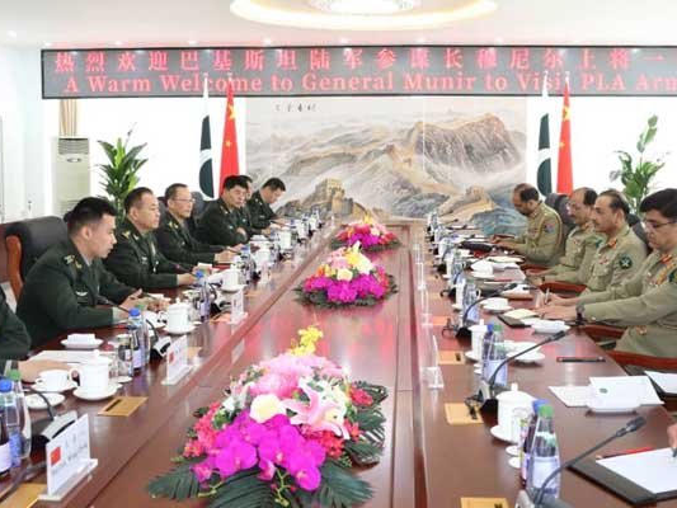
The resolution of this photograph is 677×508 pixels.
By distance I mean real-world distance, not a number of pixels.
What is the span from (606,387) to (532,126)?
719 centimetres

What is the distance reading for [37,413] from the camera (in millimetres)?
1935

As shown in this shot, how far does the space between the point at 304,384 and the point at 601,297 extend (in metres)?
2.62

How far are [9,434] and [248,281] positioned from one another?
96.3 inches

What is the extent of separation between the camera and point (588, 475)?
5.23ft

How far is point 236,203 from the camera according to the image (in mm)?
6594

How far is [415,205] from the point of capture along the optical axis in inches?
355

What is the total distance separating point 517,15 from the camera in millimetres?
6863

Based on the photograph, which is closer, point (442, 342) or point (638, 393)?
point (638, 393)

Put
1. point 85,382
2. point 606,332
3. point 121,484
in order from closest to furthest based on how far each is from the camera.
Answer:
point 121,484, point 85,382, point 606,332

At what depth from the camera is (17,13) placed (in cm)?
682

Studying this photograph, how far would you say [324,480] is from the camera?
144 centimetres

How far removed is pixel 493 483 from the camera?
157 centimetres

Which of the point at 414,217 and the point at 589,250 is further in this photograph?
the point at 414,217

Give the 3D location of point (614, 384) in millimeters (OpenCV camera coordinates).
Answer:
(725, 342, 2104)

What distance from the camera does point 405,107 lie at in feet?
29.1

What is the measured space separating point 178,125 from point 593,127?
15.5 feet

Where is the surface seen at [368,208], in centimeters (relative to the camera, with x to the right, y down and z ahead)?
(35, -51, 911)

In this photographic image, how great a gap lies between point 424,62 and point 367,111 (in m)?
0.82

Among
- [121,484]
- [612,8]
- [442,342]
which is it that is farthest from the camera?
[612,8]

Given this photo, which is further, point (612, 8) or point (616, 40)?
point (616, 40)

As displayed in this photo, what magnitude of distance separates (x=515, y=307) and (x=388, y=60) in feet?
18.4

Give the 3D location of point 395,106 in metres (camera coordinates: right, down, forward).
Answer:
(0.63, -1.63, 8.87)
